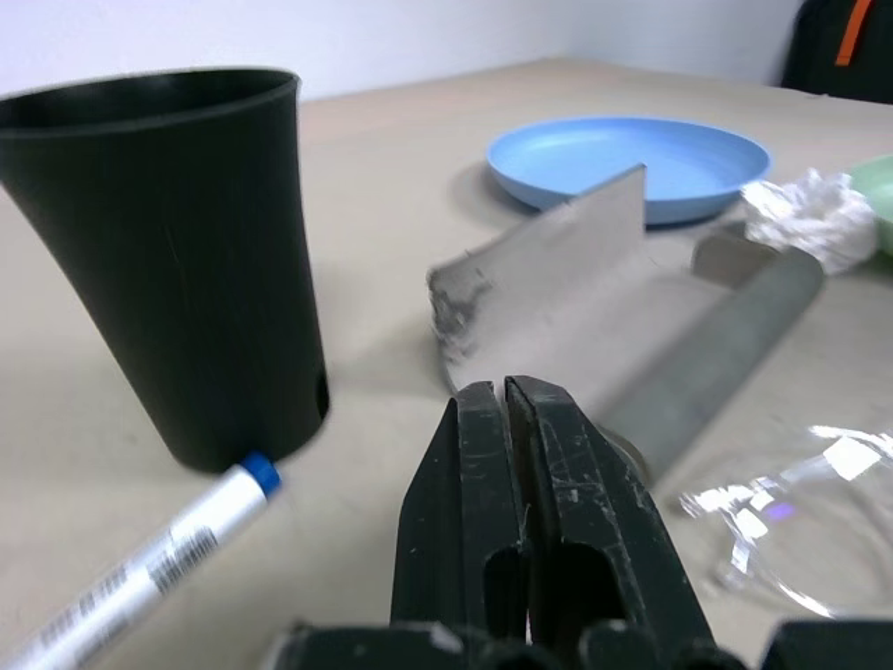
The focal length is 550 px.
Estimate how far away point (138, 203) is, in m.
0.116
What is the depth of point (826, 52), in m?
1.054
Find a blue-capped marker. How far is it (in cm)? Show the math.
Pixel: (134, 586)
Opposite edges: (130, 558), (163, 596)
Span in the image = sqrt((163 - 130)^2 + (596 - 558)^2) = 50 px
True span ≈ 1.3 cm
Depth = focal length * true span / span in the image = 550 * 1.3 / 50 = 14.3 cm
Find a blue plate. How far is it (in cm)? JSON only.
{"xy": [550, 161], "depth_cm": 40.2}
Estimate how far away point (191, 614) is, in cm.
14.4
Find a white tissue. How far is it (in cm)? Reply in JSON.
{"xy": [816, 215], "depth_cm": 26.5}
